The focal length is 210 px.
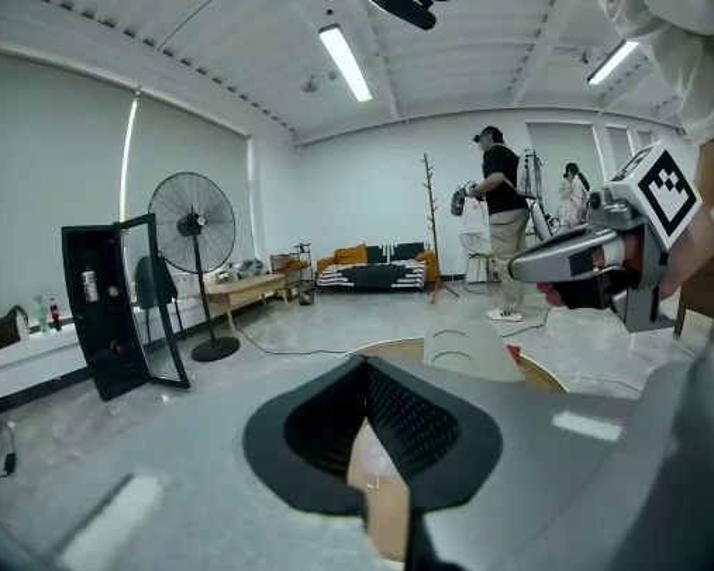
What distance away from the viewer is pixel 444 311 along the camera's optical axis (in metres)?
2.061

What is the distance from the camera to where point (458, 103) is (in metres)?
2.336

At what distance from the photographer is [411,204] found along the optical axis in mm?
3084

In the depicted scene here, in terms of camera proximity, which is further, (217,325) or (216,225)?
(217,325)

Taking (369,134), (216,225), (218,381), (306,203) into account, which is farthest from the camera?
(306,203)

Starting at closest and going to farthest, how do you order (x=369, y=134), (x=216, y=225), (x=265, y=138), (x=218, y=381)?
(x=218, y=381), (x=216, y=225), (x=265, y=138), (x=369, y=134)

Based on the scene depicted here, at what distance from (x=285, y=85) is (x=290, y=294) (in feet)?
9.351

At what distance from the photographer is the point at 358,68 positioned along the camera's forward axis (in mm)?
1418

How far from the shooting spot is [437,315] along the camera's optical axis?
199.8 centimetres

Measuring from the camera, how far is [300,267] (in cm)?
315.4

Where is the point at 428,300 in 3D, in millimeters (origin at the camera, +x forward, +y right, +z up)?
(2487, 858, -188)

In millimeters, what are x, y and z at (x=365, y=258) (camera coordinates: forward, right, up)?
(3352, 135, 436)

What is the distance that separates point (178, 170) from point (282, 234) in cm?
173.3

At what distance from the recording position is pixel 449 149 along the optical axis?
2693 mm

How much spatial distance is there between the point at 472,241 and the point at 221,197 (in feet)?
10.643

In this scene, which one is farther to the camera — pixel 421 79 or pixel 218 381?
pixel 421 79

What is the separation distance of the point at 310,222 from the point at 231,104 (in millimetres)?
2233

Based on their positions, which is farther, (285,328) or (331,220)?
(331,220)

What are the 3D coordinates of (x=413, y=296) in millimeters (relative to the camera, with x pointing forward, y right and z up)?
(2710, 726, -144)

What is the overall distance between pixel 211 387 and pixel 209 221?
1.211 metres

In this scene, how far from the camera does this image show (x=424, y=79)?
75.64 inches

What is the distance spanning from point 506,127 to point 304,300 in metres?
4.010

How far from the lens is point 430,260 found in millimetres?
2859
